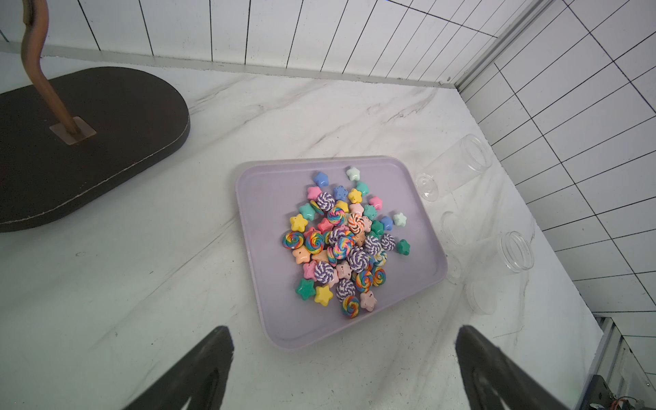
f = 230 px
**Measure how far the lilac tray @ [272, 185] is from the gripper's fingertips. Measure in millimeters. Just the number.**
249

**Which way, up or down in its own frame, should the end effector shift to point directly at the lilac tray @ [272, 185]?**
down

